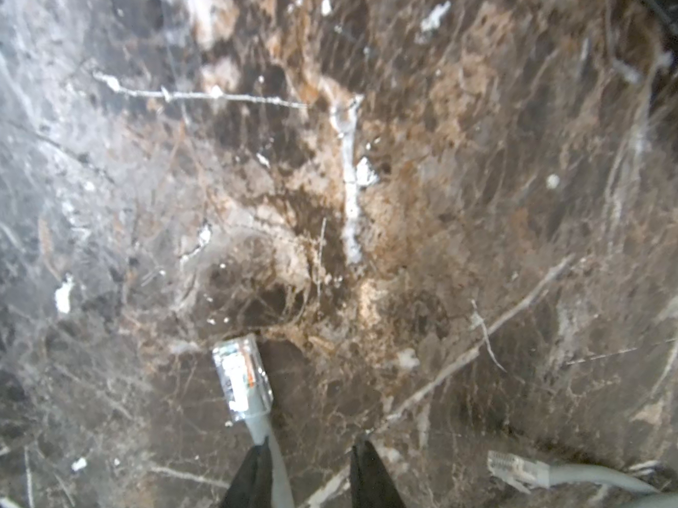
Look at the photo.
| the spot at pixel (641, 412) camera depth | 16 centimetres |
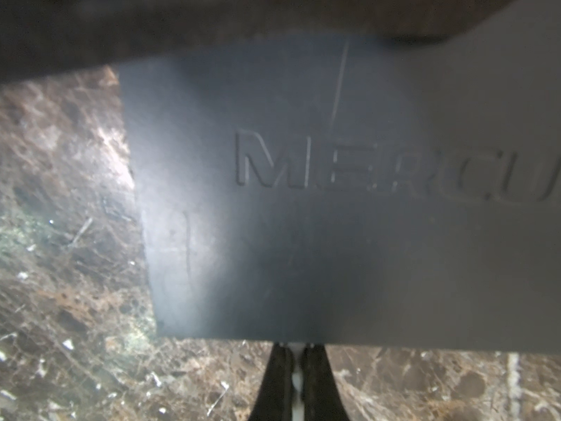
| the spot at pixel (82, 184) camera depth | 9 centimetres |
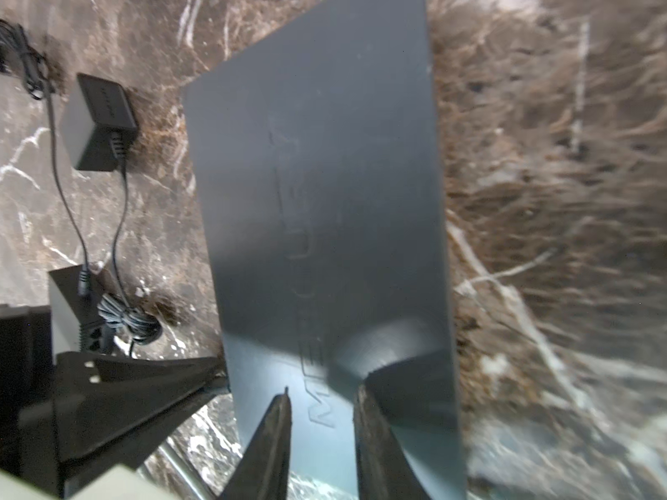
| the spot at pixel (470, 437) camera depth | 11 centimetres |
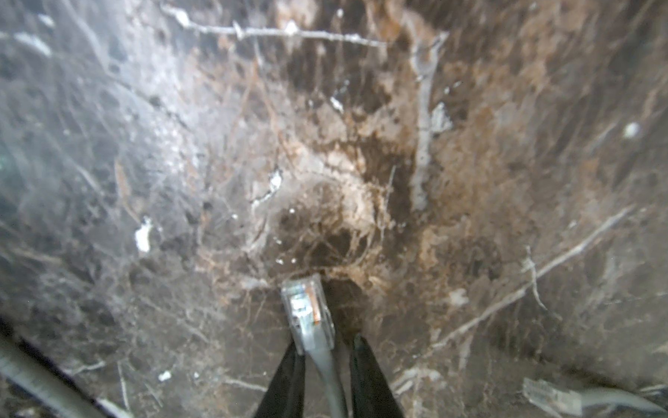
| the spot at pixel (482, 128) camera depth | 7 centimetres |
